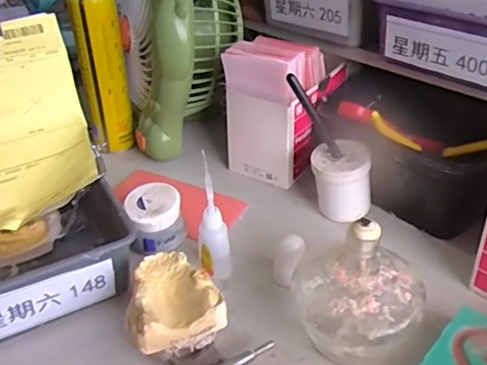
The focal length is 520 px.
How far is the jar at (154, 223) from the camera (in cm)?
48.0
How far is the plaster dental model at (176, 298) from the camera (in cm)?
38.8
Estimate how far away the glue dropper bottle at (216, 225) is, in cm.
43.9
